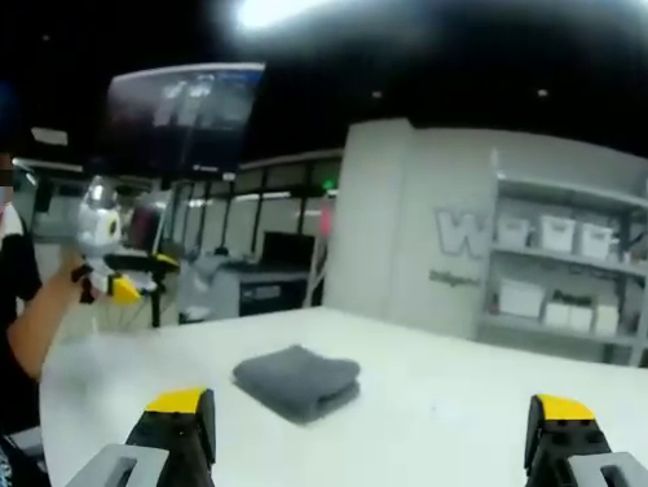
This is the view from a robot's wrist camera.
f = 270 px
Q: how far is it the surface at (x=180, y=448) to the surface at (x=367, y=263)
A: Around 2.76 meters, point to point.
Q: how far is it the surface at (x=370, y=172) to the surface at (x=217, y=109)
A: Around 2.38 meters, point to point.
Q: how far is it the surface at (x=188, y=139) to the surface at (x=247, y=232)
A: Around 4.20 meters, point to point.
